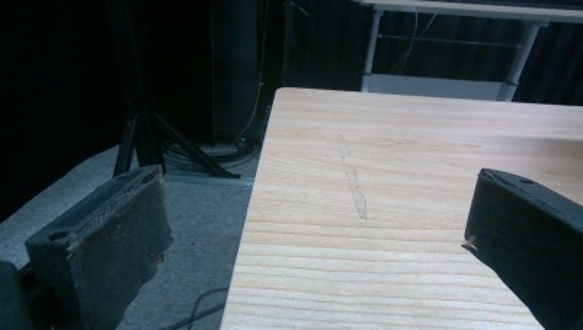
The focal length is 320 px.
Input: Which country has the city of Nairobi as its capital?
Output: Nairobi is the capital of Kenya.
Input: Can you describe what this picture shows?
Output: A light wood-grain table with some dark marks on it is seen between two dark gripper fingers, with a grey floor, cables and a dark background behind it.
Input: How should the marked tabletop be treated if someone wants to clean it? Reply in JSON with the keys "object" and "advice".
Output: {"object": "tabletop", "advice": "Wipe the dark marks gently with a soft, slightly damp cloth, avoid harsh scrubbing, and dry the surface afterwards."}
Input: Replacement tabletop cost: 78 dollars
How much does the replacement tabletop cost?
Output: 78 dollars
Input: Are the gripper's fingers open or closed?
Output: The gripper's fingers are open, with a wide gap between them.
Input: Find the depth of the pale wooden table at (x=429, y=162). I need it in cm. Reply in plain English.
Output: The pale wooden table at (x=429, y=162) sits 34.0 centimetres from the camera.
